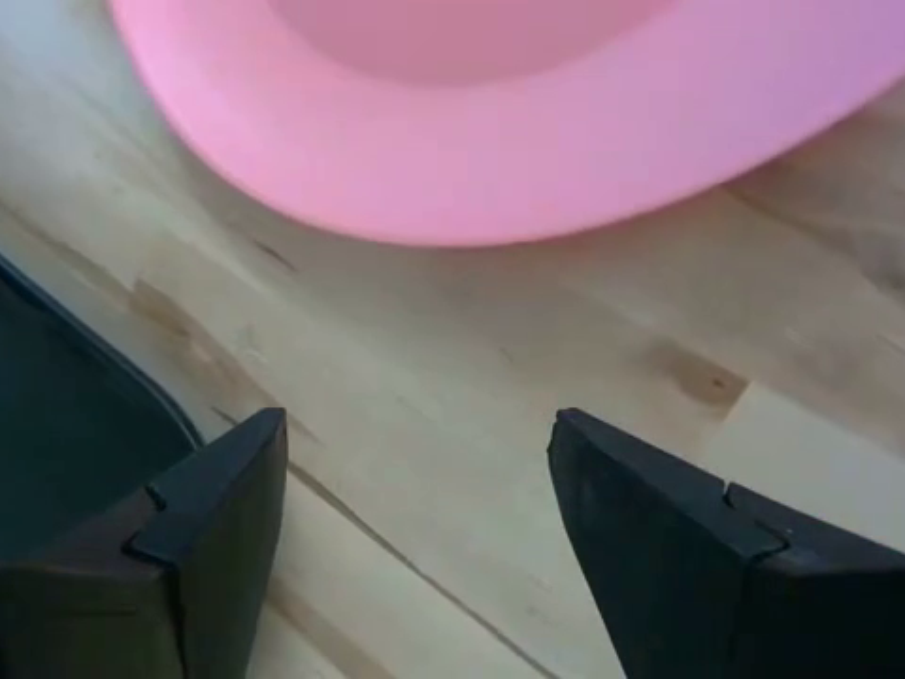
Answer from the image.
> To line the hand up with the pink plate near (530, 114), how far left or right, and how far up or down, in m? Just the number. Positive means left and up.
-0.026, 0.054
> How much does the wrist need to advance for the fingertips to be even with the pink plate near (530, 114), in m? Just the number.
0.056
